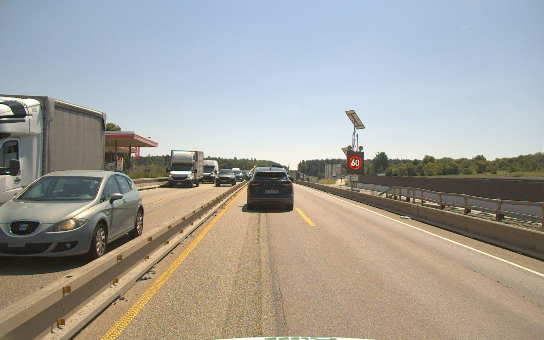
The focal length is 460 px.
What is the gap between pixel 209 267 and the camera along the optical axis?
7120 millimetres

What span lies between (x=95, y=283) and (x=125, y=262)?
95 centimetres

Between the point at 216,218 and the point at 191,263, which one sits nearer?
the point at 191,263

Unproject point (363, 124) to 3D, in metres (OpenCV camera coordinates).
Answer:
(6.92, -3.23, 36.37)

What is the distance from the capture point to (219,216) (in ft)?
48.8

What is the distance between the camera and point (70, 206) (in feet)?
25.5

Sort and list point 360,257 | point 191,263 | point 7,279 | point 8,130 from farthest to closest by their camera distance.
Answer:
point 8,130 > point 360,257 > point 191,263 > point 7,279

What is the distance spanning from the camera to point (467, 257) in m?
8.24

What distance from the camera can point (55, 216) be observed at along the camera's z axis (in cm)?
746

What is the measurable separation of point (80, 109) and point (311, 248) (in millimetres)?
8332

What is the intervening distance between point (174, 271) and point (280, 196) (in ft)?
32.6

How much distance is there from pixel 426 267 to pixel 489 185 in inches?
2943

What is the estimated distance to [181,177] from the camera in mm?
39045

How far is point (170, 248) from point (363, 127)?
30.1 meters

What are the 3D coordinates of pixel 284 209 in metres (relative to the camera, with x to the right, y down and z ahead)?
(0.29, 1.57, 17.86)

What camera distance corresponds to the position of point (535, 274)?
7117mm

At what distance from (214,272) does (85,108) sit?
9.00 meters

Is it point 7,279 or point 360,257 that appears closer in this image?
point 7,279

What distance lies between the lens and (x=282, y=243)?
9515 mm

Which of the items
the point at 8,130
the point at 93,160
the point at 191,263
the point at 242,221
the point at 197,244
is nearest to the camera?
the point at 191,263

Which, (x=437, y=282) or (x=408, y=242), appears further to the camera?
(x=408, y=242)

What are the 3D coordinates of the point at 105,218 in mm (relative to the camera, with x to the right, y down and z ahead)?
(-2964, 853, 7950)

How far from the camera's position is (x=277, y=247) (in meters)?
8.91
